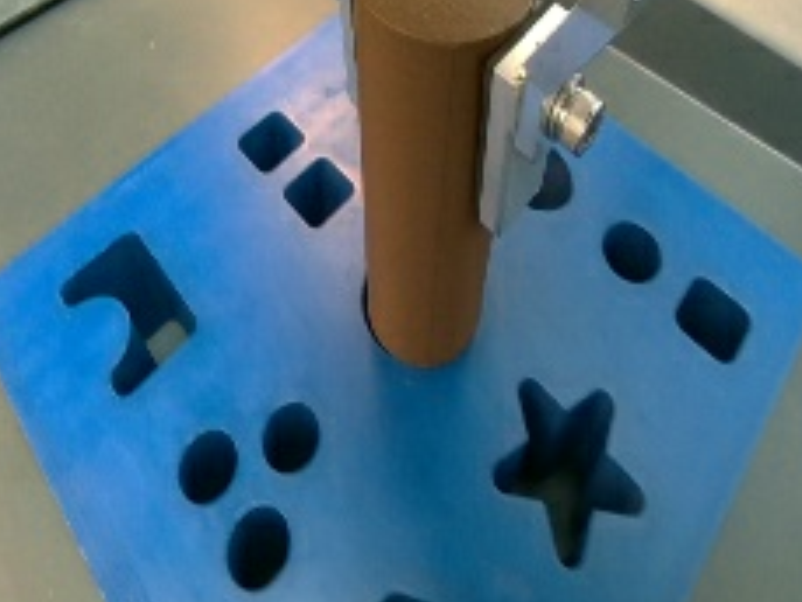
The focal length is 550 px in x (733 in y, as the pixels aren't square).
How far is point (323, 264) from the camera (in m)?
0.206
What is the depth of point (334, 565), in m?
0.156
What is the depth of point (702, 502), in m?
0.165
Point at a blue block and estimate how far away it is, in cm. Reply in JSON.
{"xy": [260, 498], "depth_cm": 16.5}
